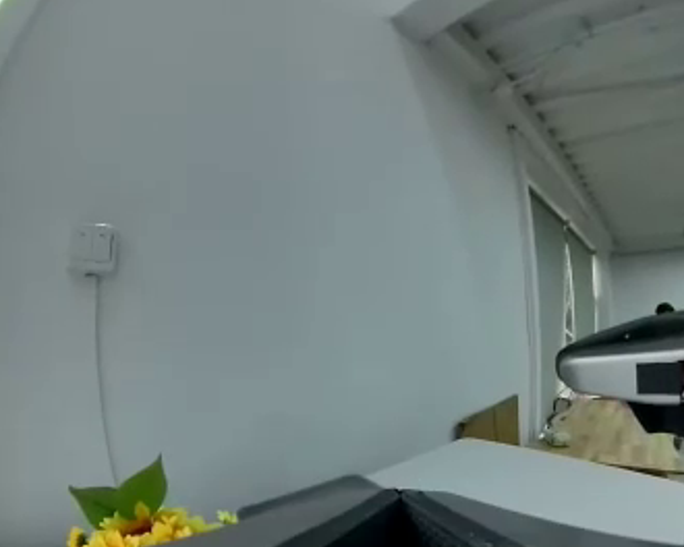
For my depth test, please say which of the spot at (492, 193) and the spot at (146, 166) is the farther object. The spot at (492, 193).
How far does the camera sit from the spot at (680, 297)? Roughly 114.8 inches.
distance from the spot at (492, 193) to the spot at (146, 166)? Roughly 56.5 inches.
